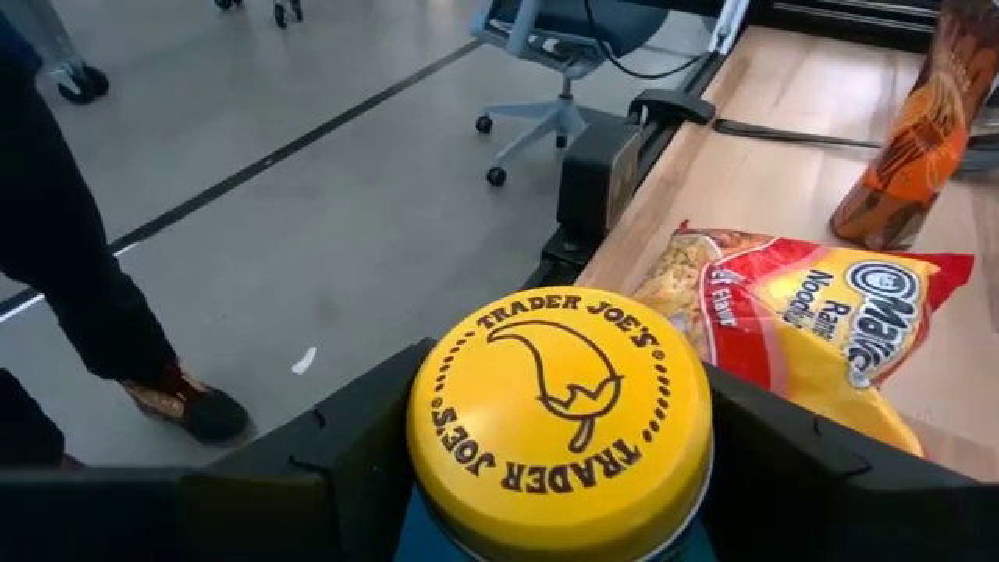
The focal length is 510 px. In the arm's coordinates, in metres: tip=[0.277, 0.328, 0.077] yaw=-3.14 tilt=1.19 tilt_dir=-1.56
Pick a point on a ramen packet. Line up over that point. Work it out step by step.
Ramen packet: pixel (814, 305)
Where the gripper would land: (548, 369)
Error right in the picture ≈ 0.104 m
Error up in the picture ≈ 0.063 m
Picture right, in the arm's axes = (cos(yaw), sin(yaw)) = (cos(-3.14), sin(-3.14)) = (-1.000, -0.002)
Picture up, in the arm's axes = (-sin(yaw), cos(yaw)) = (0.002, -1.000)
Move = error right × picture right + error up × picture up = 0.104 × (-1.000, -0.002) + 0.063 × (0.002, -1.000) = (-0.104, -0.063) m
New position = tip + move = (0.277, 0.328) + (-0.104, -0.063) = (0.173, 0.265) m
Length of the move = √((-0.104)² + (-0.063)²) = 0.122 m
Already lined up (within 0.02 m)? 0.122 ≥ 0.02, so no
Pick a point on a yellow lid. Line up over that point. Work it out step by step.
Yellow lid: pixel (559, 428)
Where the gripper would land: (548, 369)
Error right in the picture ≈ -0.002 m
Error up in the picture ≈ -0.030 m
Picture right, in the arm's axes = (cos(yaw), sin(yaw)) = (cos(-3.14), sin(-3.14)) = (-1.000, -0.002)
Picture up, in the arm's axes = (-sin(yaw), cos(yaw)) = (0.002, -1.000)
Move = error right × picture right + error up × picture up = -0.002 × (-1.000, -0.002) + (-0.030) × (0.002, -1.000) = (0.002, 0.030) m
New position = tip + move = (0.277, 0.328) + (0.002, 0.030) = (0.279, 0.358) m
Length of the move = √(0.002² + 0.030²) = 0.030 m
Already lined up (within 0.02 m)? 0.030 ≥ 0.02, so no
